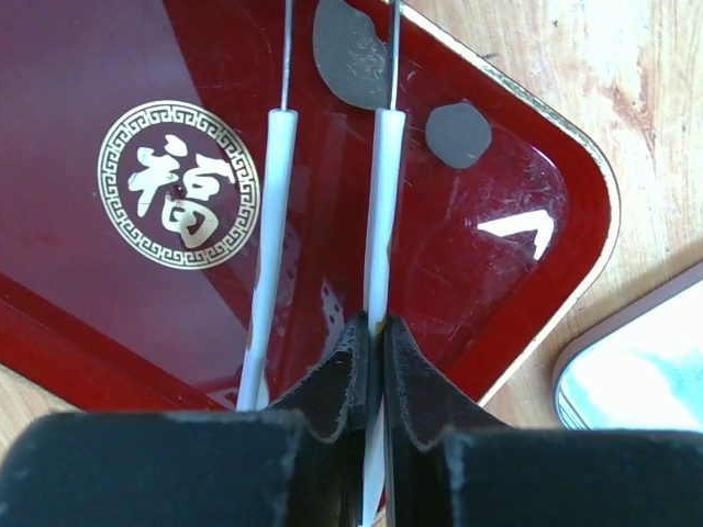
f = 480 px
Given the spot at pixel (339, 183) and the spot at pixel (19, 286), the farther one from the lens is the spot at pixel (19, 286).
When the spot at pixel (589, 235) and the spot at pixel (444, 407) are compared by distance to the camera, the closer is the spot at pixel (444, 407).
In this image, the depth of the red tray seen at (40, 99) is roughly 6.2 in.
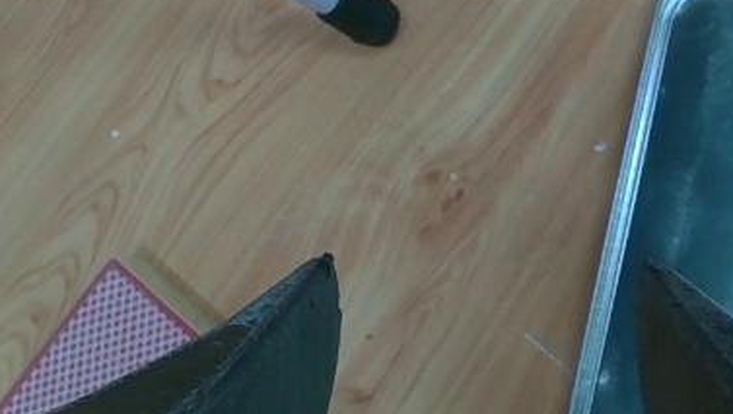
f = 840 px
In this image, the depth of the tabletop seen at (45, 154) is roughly 13.6 in.
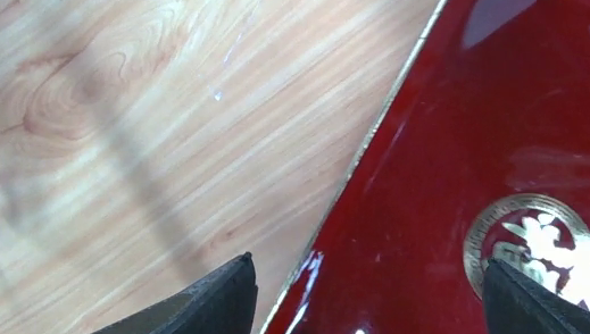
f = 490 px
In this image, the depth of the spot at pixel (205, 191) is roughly 9.6 in.
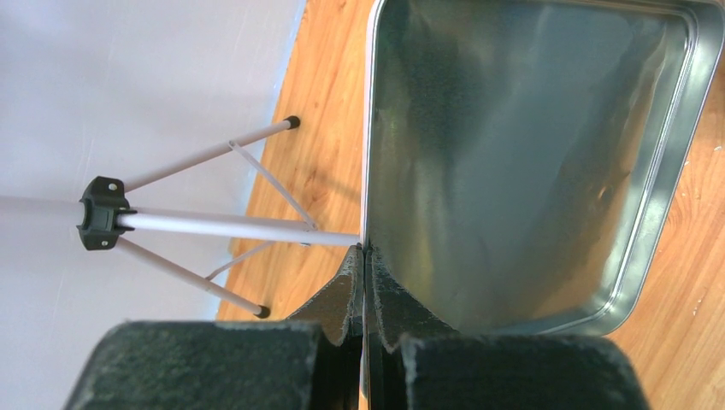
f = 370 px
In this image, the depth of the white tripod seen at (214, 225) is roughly 12.6 in.
